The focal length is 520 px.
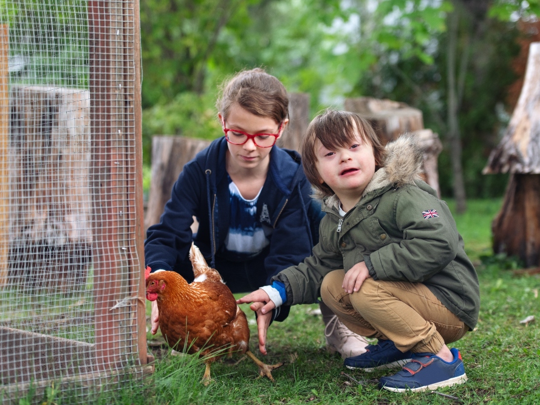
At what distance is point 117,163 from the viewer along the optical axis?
2052mm

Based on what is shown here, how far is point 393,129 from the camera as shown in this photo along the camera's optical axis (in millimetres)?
5233

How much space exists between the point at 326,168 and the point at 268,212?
2.23ft

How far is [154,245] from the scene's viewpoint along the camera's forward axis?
2790 millimetres

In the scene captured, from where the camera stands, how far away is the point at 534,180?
4.93 m

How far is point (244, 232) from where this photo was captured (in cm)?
311

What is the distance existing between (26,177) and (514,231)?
4.37 m

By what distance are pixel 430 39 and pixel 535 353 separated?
9761 millimetres

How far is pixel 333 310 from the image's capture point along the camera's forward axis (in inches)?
102

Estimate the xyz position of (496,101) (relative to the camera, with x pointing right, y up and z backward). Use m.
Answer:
(4.74, 2.12, -10.85)

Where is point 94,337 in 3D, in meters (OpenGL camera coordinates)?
(-0.72, -0.55, -2.09)

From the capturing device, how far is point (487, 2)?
34.8 feet

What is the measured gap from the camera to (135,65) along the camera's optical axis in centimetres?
207

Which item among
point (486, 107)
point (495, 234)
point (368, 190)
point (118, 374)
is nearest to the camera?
point (118, 374)

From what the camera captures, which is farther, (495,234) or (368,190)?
(495,234)

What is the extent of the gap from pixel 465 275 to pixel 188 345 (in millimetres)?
1321

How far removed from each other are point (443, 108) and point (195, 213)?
31.3 feet

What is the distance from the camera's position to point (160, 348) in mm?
3098

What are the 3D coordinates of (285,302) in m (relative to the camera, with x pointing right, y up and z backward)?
(0.08, -0.50, -2.57)

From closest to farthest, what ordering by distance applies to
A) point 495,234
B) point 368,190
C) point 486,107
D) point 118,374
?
point 118,374, point 368,190, point 495,234, point 486,107

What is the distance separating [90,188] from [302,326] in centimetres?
204

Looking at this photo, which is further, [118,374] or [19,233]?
[19,233]

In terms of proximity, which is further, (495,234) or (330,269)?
(495,234)
